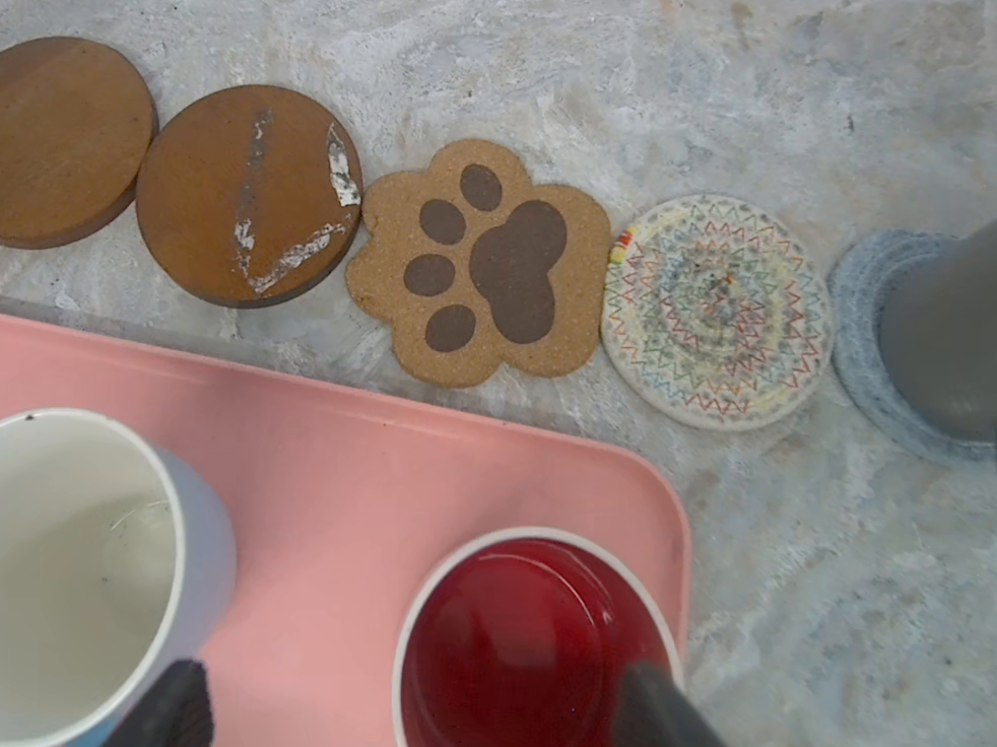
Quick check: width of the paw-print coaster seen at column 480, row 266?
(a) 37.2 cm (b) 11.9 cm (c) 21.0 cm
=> (b)
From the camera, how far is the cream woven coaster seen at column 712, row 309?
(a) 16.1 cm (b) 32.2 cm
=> (b)
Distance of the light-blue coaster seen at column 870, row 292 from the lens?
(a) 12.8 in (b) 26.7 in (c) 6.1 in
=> (a)
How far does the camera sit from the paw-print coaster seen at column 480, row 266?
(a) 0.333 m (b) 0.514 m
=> (a)
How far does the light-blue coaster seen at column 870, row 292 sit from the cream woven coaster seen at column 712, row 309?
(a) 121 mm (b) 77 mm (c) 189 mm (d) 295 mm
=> (b)
